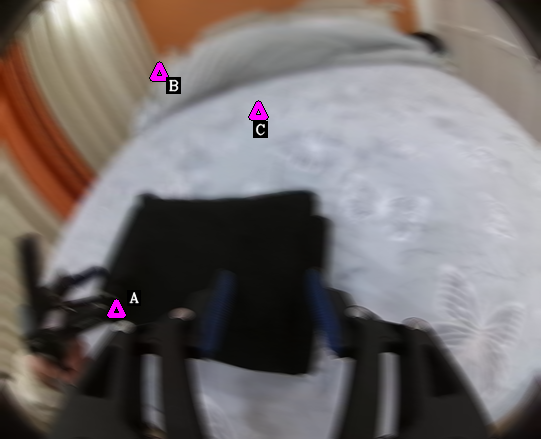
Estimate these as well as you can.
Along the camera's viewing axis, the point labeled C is 20.9 in out.
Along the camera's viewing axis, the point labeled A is 6.4 in out.
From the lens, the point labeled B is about 66.4 in away.
